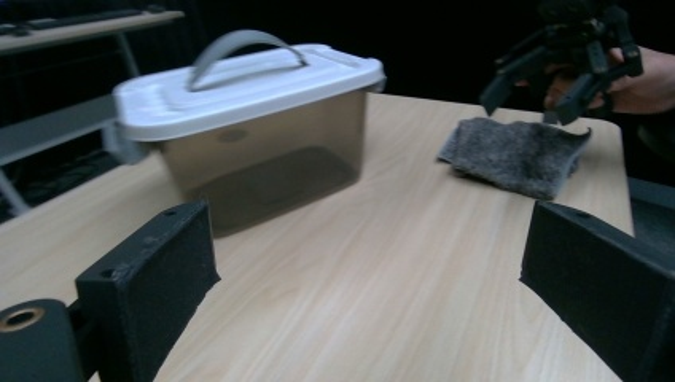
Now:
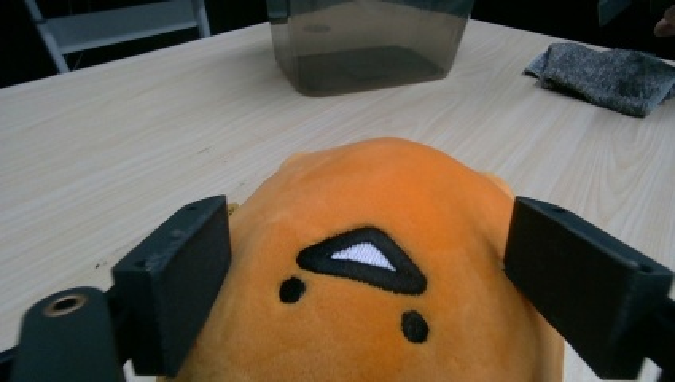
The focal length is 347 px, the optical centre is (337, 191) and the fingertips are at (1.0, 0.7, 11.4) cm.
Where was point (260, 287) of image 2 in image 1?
out of view
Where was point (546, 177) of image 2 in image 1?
[459, 312]
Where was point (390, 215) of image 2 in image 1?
out of view
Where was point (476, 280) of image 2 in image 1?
out of view
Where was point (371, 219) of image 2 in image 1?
out of view
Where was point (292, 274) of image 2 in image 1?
out of view
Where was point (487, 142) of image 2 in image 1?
[398, 270]
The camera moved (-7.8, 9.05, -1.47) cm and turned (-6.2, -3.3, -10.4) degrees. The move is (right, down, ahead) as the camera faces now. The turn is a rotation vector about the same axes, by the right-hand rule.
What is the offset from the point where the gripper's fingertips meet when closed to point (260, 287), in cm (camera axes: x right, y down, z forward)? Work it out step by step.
Match in image 1: out of view, so can't triangulate
Depth by eye ≈ 8.2 cm
Right of the camera = (x - centre x) * depth / focal length = (260 - 337) * 8.2 / 347 = -1.8 cm
Down from the camera = (y - centre y) * depth / focal length = (287 - 191) * 8.2 / 347 = 2.3 cm
From the fingertips = (right, down, depth) - fingertips = (-1.8, 2.3, 8.2) - (1.0, 0.7, 11.4) = (-2.8, 1.6, -3.2) cm
If I closed now, would that point be between the fingertips? maybe
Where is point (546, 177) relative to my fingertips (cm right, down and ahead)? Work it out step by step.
Match in image 1: (459, 312)
Lens distortion: small
Corrected for the turn = (459, 312) rotated by (6.2, 3.3, 10.4) degrees = (457, 295)
Parallax in y = 295 - 177 = 118 px
Pixels from centre = 295 - 191 = 104 px
Depth = (focal length * move down - pixels from centre * move ahead) / parallax = (347 * 9.05 - 104 * (-1.47)) / 118 = (3140.35 - (-152.88)) / 118 = 3293.23 / 118 = 27.9 cm
Right of the camera ≈ 17.0 cm
Down from the camera ≈ -1.1 cm
From the fingertips = (right, down, depth) - fingertips = (17.0, -1.1, 27.9) - (1.0, 0.7, 11.4) = (16.0, -1.8, 16.5) cm
If I closed now, would that point be between the fingertips? no
